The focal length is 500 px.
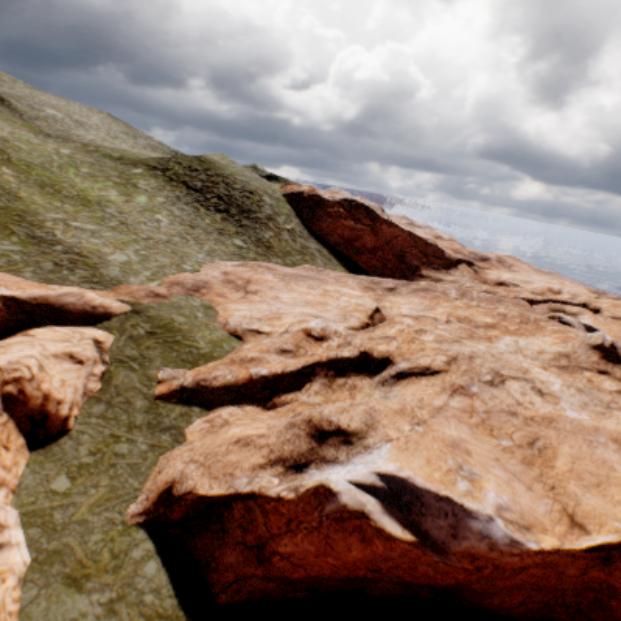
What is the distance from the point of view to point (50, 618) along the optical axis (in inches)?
661

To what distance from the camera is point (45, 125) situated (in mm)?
65203

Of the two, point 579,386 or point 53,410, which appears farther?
point 579,386

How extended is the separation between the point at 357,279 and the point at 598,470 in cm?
2881

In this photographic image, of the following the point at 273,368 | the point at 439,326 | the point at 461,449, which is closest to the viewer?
the point at 461,449

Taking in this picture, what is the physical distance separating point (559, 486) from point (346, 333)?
14.1 meters

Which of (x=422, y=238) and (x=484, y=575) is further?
(x=422, y=238)

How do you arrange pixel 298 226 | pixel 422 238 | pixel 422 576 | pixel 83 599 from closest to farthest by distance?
pixel 83 599
pixel 422 576
pixel 298 226
pixel 422 238

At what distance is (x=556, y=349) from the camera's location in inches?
1572

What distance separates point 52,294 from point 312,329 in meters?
14.5

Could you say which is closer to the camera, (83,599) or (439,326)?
(83,599)

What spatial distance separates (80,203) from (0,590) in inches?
1254

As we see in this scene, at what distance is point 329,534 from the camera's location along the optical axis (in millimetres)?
17344

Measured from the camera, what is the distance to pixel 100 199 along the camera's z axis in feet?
145

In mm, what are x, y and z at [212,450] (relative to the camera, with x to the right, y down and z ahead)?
(-3970, 5651, 21778)

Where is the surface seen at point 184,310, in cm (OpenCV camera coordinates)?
(-803, -15, 3299)

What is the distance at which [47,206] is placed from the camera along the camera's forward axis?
1510 inches

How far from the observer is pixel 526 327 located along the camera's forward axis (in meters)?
44.5

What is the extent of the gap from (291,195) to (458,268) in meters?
24.8

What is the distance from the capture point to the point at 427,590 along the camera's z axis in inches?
832

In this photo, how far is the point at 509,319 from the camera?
45.4m

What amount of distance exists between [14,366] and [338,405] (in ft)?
44.8

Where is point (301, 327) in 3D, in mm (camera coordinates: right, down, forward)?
(-520, 967, 32297)
